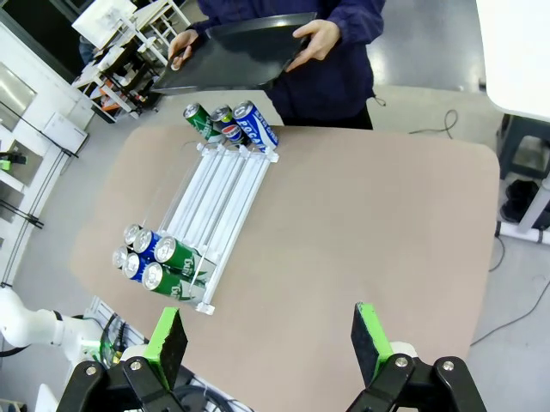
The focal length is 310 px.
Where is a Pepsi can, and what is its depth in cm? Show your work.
Location: (222, 116)
Edges: (216, 108), (239, 144)
Size in the image = √((239 − 216)² + (144 − 108)²) = 43 px
True size ≈ 10.4 cm
Depth = focal length × true size ÷ size in the image = 310 × 10.4 ÷ 43 = 75.0 cm
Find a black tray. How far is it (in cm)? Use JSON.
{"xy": [243, 55], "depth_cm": 55.6}
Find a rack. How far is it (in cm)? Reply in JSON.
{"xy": [207, 212], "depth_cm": 72.1}
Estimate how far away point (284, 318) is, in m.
0.54
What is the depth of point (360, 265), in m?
0.52
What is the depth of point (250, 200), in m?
0.68
